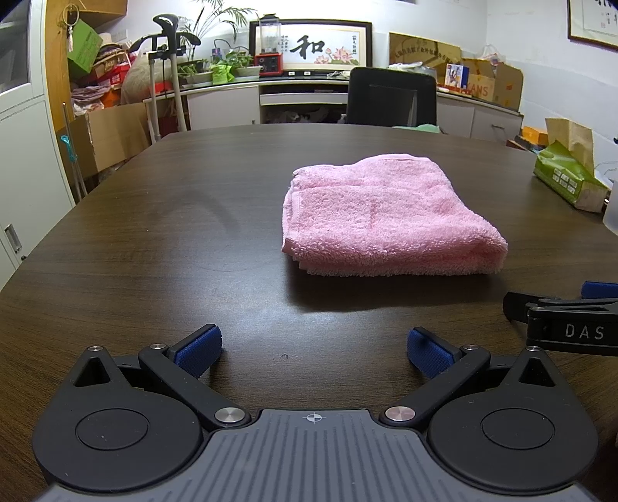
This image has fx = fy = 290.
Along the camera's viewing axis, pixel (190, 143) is 50 cm out.
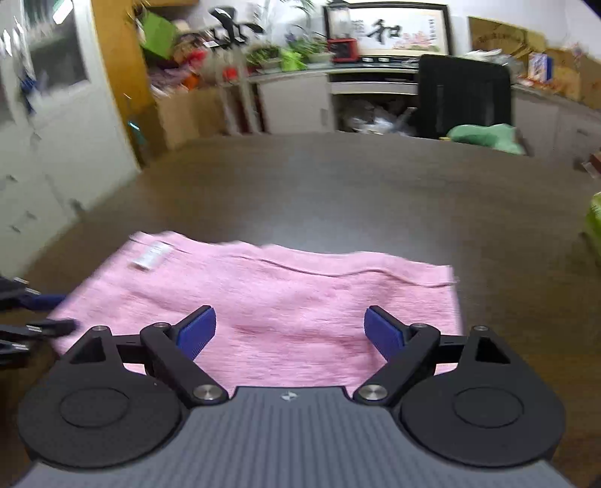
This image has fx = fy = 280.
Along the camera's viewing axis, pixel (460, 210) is 26 cm out.
